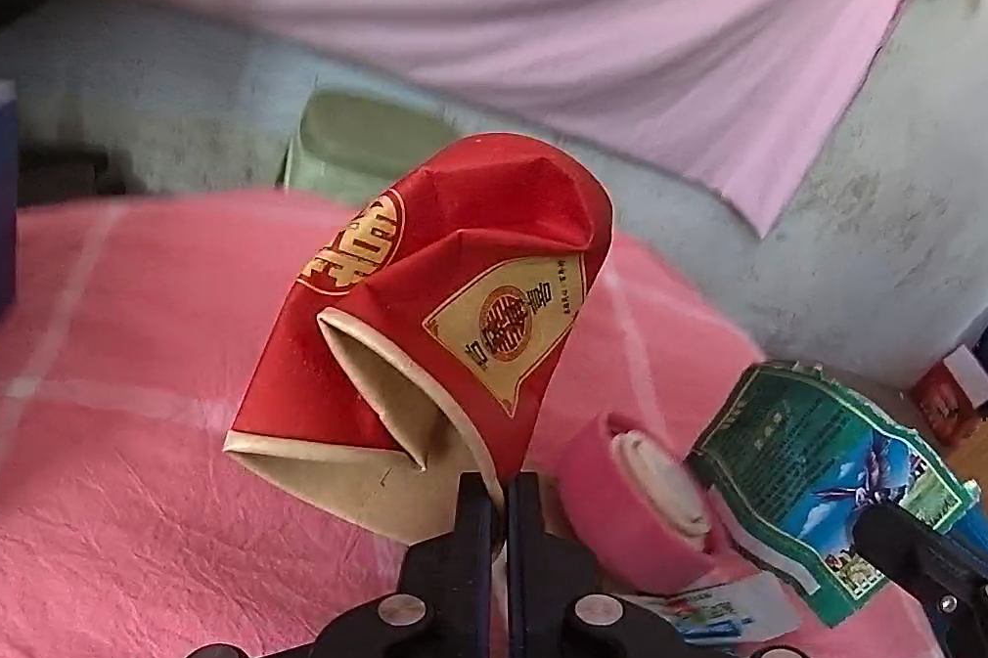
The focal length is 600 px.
Q: Splitting the image down the middle, would the right piece hold less or more of the wrapper than the left piece?
A: More
Q: In a copy of this image mirrored top-to-bottom, is the wrapper to the right or left of the crushed red paper cup?
A: Right
Q: Moving the pink checked cloth at column 47, row 558 which way, left or right, would make it less off-centre in the picture?
A: Right
Q: With columns numbered from the right edge, is the column shift that would bring the pink checked cloth at column 47, row 558 to the centre positive or negative?
A: Negative
Q: Treating the image as a 2D array with row 0 at the bottom, is the crushed red paper cup in a lower-numbered row than the wrapper?
A: No
Q: If you convert top-origin pixel y to y-up coordinates using y' = height - y, which has the smaller y', the wrapper or the crushed red paper cup?
A: The wrapper
